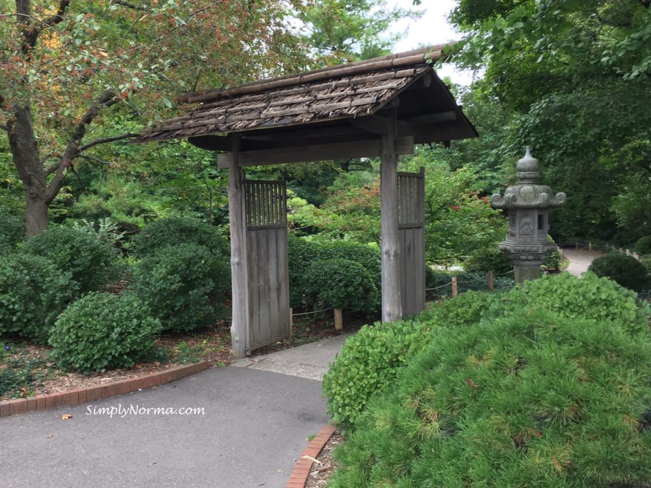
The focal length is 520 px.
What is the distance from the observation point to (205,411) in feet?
17.4

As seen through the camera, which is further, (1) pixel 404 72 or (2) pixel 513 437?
(1) pixel 404 72

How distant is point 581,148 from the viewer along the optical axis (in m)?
10.2

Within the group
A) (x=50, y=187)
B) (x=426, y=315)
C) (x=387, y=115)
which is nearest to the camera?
(x=426, y=315)

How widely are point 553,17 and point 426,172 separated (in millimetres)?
7746

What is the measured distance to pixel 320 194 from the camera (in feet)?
78.4

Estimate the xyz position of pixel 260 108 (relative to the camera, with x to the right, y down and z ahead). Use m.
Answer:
(-0.75, -1.58, 6.00)

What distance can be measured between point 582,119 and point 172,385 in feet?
26.9

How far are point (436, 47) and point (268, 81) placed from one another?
7.09ft

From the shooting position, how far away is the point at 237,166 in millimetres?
7058

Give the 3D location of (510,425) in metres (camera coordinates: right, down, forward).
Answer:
(0.92, 0.91, 2.61)

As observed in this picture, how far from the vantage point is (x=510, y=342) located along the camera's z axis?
3.00m

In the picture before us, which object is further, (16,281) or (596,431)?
(16,281)

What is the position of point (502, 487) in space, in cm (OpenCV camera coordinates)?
(82, 113, 243)

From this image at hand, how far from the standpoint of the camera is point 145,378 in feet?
19.6

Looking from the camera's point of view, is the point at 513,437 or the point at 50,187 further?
the point at 50,187

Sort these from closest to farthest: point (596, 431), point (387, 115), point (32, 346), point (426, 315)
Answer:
1. point (596, 431)
2. point (426, 315)
3. point (387, 115)
4. point (32, 346)

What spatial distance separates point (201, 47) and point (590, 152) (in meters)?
8.27

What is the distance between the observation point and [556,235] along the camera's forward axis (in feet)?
107

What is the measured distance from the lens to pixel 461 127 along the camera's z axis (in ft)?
22.0

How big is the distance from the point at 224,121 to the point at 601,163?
12.1m

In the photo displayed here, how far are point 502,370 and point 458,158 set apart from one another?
91.9ft

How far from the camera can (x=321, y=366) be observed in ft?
22.8
